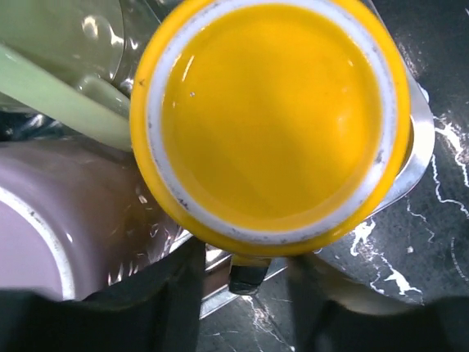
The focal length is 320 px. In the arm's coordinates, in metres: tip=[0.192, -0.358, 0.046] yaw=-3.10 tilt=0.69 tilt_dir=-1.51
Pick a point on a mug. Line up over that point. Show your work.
Mug: pixel (269, 106)
Going straight down, the gripper lands at: (247, 223)
Error right in the picture ≈ 0.007 m
Error up in the picture ≈ 0.055 m
Picture right, in the arm's axes = (cos(yaw), sin(yaw)) = (cos(-3.10), sin(-3.10)) = (-0.999, -0.042)
Picture up, in the arm's axes = (-sin(yaw), cos(yaw)) = (0.042, -0.999)
Move = error right × picture right + error up × picture up = 0.007 × (-0.999, -0.042) + 0.055 × (0.042, -0.999) = (-0.005, -0.055) m
New position = tip + move = (0.192, -0.358) + (-0.005, -0.055) = (0.187, -0.413) m
Length of the move = √((-0.005)² + (-0.055)²) = 0.055 m
Lined up before the move (within 0.02 m)? 0.055 ≥ 0.02, so no
